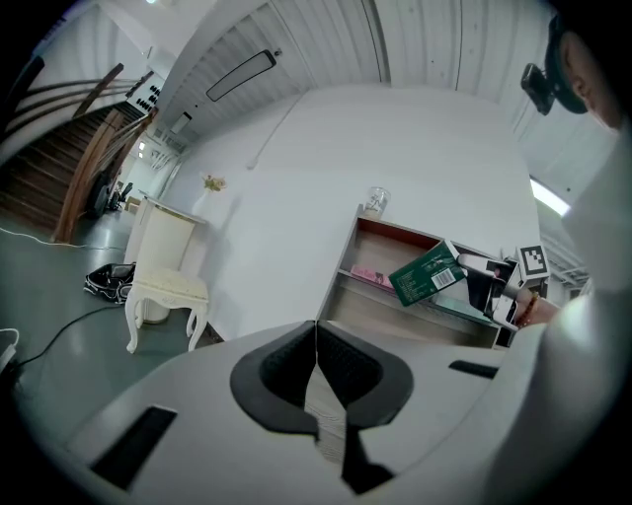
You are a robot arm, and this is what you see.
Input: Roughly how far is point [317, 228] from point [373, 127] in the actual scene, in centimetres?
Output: It's about 78.9 cm.
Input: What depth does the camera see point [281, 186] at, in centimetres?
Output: That's 91.0 cm.
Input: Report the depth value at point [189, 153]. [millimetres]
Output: That's 2526 mm.
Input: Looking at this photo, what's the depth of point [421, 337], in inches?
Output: 17.8 in or so.
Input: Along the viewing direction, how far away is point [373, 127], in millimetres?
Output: Looks like 775 mm.
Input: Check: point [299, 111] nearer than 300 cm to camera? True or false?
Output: True
